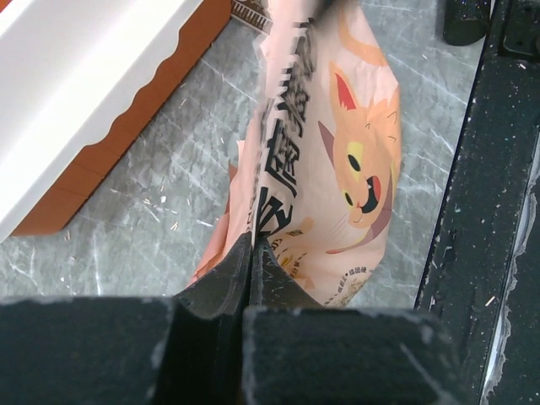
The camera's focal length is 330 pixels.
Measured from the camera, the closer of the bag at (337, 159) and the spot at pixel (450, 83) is the bag at (337, 159).
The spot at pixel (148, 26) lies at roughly 24.9 cm from the camera.
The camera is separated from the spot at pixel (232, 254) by 11.8 cm.
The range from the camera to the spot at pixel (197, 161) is 34.0 cm.
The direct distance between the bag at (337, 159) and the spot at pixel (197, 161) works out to 19.3 cm.
